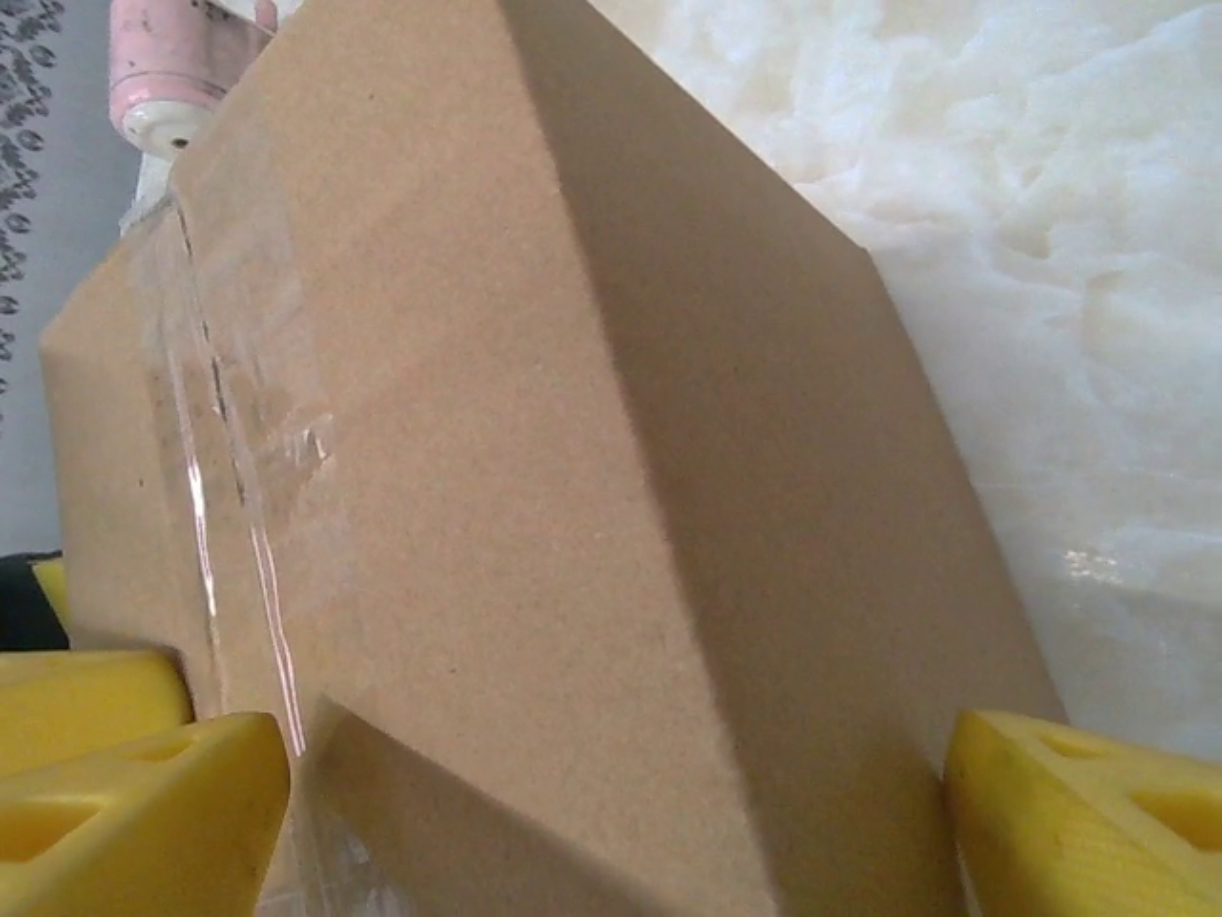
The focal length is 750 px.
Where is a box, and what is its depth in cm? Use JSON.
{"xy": [506, 447], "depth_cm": 7.7}
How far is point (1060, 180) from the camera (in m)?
0.20
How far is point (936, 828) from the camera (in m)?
0.09
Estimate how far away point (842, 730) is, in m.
0.08
